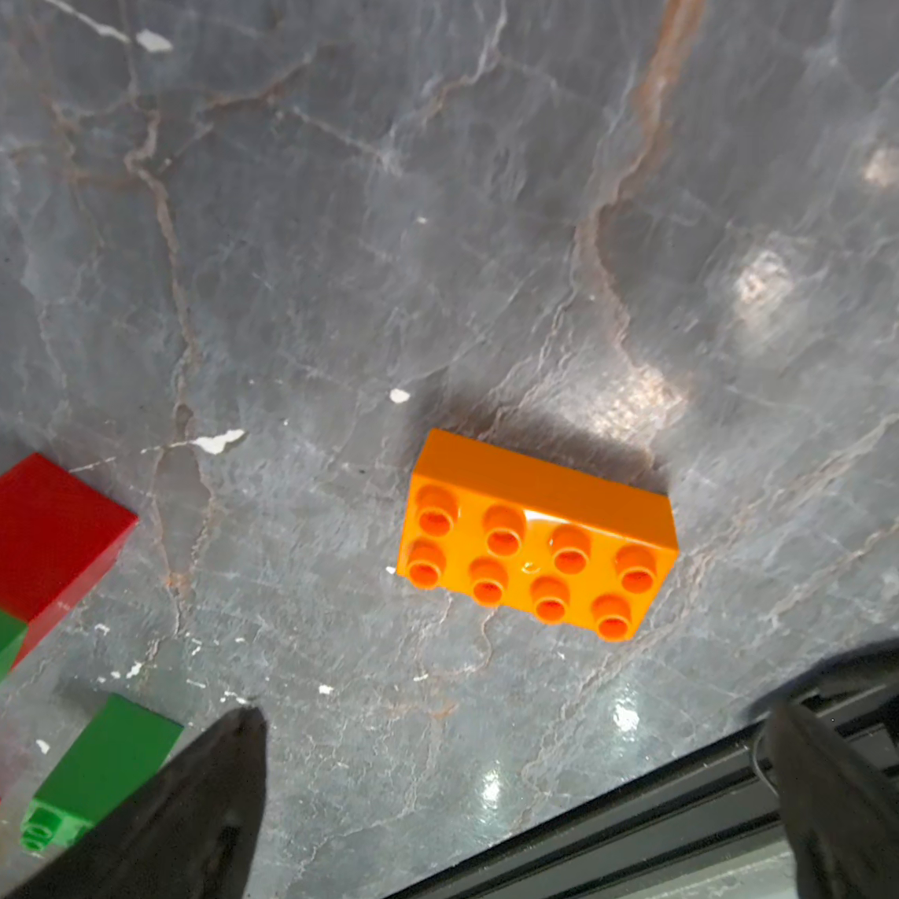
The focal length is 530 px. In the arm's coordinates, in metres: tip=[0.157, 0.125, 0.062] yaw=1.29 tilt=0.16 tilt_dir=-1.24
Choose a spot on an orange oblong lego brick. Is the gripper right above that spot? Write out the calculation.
Orange oblong lego brick: pixel (554, 542)
Spot straight below the gripper: (545, 565)
Error right in the picture ≈ 0.002 m
Error up in the picture ≈ 0.008 m
Picture right, in the arm's axes = (cos(yaw), sin(yaw)) = (cos(1.29), sin(1.29)) = (0.277, 0.961)
Picture up, in the arm's axes = (-sin(yaw), cos(yaw)) = (-0.961, 0.277)
Move = error right * picture right + error up * picture up = 0.002 * (0.277, 0.961) + 0.008 * (-0.961, 0.277) = (-0.007, 0.004) m
New position = tip + move = (0.157, 0.125) + (-0.007, 0.004) = (0.150, 0.129) m
Length of the move = sqrt((-0.007)^2 + 0.004^2) = 0.008 m
Lined up (within 0.02 m)? 0.008 < 0.02, so yes
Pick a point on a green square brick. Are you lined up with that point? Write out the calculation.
Green square brick: pixel (123, 745)
Spot straight below the gripper: (545, 565)
Error right in the picture ≈ -0.165 m
Error up in the picture ≈ -0.115 m
Picture right, in the arm's axes = (cos(yaw), sin(yaw)) = (cos(1.29), sin(1.29)) = (0.277, 0.961)
Picture up, in the arm's axes = (-sin(yaw), cos(yaw)) = (-0.961, 0.277)
Move = error right * picture right + error up * picture up = -0.165 * (0.277, 0.961) + (-0.115) * (-0.961, 0.277) = (0.065, -0.190) m
New position = tip + move = (0.157, 0.125) + (0.065, -0.190) = (0.222, -0.065) m
Length of the move = sqrt(0.065^2 + (-0.190)^2) = 0.201 m
Lined up (within 0.02 m)? 0.201 >= 0.02, so no
